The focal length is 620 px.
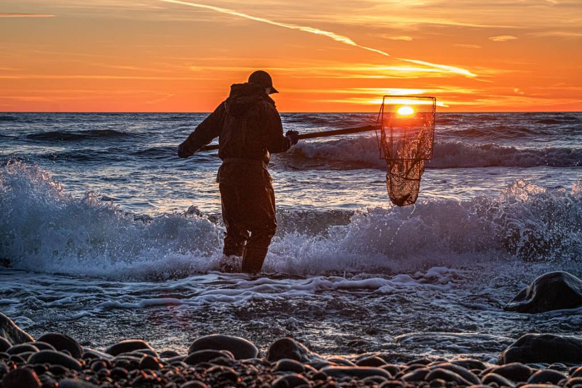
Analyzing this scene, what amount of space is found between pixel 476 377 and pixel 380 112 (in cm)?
328

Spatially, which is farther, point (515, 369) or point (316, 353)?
point (316, 353)

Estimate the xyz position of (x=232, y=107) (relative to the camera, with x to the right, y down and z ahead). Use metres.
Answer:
(-0.61, -0.91, 6.43)

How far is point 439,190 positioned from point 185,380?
1160 centimetres

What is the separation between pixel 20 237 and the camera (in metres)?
9.20

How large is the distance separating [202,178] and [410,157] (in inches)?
422

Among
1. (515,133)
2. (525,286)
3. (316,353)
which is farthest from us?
(515,133)

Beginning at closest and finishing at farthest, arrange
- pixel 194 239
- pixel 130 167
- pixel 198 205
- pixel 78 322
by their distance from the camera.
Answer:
pixel 78 322 < pixel 194 239 < pixel 198 205 < pixel 130 167

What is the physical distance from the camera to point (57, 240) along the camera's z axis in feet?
29.9

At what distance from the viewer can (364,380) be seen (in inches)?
130

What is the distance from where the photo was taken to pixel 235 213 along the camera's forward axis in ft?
22.0

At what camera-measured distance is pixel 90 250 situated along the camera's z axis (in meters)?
8.89

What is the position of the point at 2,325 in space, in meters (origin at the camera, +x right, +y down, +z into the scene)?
(-2.02, 0.92, 4.31)

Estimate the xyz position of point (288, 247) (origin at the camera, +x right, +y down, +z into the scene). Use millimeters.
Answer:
(-36, 749, 8641)

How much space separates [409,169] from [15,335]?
159 inches

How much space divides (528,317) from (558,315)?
0.27 m

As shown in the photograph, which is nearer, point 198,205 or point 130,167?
point 198,205

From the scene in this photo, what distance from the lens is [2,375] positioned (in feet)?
10.5

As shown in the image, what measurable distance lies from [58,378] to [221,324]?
228 cm

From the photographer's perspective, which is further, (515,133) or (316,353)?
(515,133)

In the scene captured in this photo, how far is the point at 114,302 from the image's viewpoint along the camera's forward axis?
20.3 feet

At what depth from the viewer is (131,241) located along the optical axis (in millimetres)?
9242

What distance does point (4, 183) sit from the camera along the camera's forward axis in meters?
10.2
